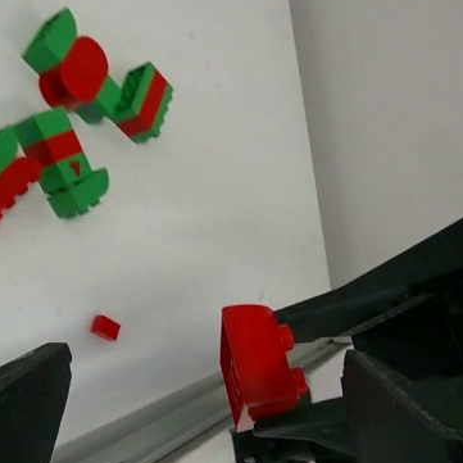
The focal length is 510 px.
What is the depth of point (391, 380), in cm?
11.3
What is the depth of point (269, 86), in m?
0.745
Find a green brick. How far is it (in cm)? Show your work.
Position in the image: (53, 40)
Edges: (34, 69), (72, 14)
Size in pixels = sqrt((72 - 34)**2 + (69 - 14)**2) = 67 px
True size ~ 5.6 cm
Distance from the camera = focal length * true size / size in pixels = 510 * 5.6 / 67 = 42.6 cm
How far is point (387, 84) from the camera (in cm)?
79.6
